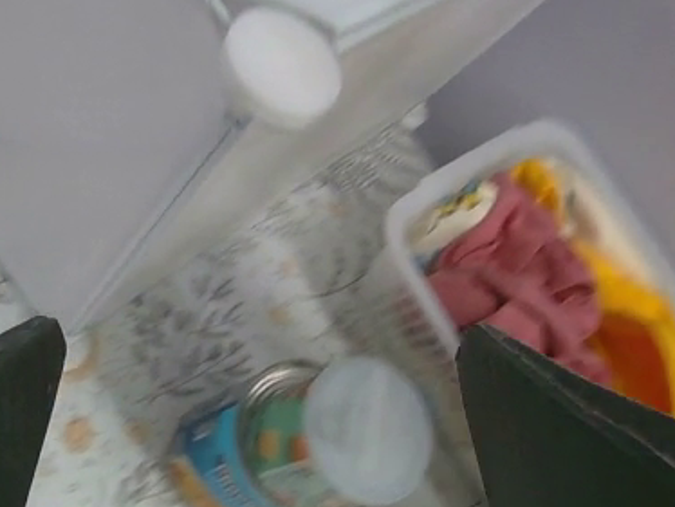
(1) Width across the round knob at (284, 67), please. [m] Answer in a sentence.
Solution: The real width of the round knob at (284, 67) is roughly 0.035m.
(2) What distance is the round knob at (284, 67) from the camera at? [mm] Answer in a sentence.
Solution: Relative to the camera, the round knob at (284, 67) sits at a depth of 193mm.
